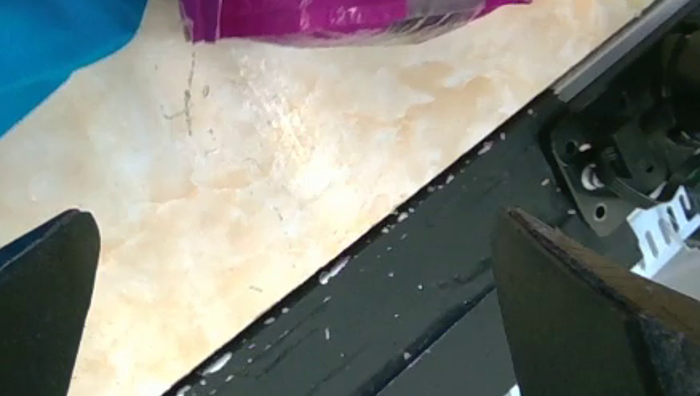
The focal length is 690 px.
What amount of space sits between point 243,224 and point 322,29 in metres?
0.108

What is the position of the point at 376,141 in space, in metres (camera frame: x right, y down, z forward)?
(0.011, -0.026, 0.310)

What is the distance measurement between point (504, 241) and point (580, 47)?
0.246m

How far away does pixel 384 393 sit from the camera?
0.328 m

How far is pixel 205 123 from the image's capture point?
0.271 metres

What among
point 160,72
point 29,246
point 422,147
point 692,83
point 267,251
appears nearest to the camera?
point 29,246

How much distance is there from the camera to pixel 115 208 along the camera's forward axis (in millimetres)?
260

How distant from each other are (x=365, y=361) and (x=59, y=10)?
0.202 m

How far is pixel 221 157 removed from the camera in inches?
10.91

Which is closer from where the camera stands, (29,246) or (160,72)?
(29,246)

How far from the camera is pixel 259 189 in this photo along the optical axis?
11.31 inches

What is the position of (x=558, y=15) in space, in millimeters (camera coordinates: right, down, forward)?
(103, -92, 348)

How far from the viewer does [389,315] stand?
0.326m

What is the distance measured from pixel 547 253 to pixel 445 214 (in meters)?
0.210

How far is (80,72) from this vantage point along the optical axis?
245mm

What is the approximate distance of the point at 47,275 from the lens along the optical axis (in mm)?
116

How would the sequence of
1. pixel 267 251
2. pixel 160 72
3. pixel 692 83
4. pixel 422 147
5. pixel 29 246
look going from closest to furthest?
pixel 29 246 → pixel 160 72 → pixel 267 251 → pixel 422 147 → pixel 692 83

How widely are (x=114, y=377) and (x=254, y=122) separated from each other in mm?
116

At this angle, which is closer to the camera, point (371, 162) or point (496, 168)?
point (371, 162)

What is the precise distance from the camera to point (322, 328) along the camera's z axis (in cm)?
31.1

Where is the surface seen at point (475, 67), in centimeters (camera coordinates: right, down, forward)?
(5.9, -6.2, 32.9)

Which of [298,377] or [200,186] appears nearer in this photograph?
[200,186]

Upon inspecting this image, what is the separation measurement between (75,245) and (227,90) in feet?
0.494
